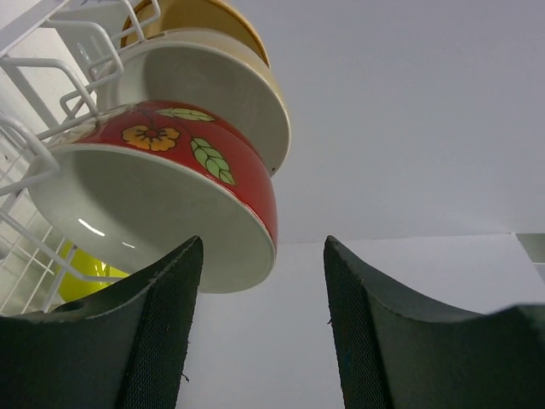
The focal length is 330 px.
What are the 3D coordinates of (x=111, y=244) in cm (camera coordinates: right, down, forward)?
(-9.5, 2.2, 18.9)

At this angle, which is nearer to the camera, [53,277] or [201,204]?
[201,204]

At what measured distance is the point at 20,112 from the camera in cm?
36.3

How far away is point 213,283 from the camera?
0.620 ft

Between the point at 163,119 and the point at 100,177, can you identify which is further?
the point at 100,177

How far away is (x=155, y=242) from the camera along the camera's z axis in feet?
0.646

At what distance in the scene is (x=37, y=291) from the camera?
40.7 cm

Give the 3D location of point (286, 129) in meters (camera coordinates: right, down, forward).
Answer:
(0.005, -0.047, 0.199)

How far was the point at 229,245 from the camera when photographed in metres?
0.179

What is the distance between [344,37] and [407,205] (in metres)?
0.474

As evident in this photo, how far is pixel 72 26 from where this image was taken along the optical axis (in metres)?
0.153

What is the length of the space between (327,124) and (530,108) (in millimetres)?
380

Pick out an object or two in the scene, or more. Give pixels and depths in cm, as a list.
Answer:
- red bowl [170,204]: 19.1 cm

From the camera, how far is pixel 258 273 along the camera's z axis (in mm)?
166

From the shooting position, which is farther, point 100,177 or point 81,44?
point 81,44

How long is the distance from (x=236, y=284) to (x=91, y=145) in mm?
102

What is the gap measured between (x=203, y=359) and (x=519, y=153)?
87.0 cm

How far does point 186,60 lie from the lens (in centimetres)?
19.9
